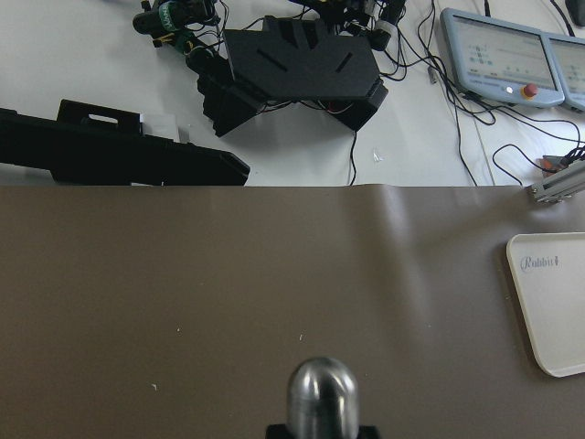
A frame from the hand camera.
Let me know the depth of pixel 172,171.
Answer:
About 19.8 inches
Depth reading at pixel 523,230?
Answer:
About 25.9 inches
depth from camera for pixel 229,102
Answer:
About 22.6 inches
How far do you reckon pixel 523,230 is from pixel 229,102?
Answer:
About 19.0 inches
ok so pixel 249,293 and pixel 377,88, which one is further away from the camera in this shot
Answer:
Pixel 377,88
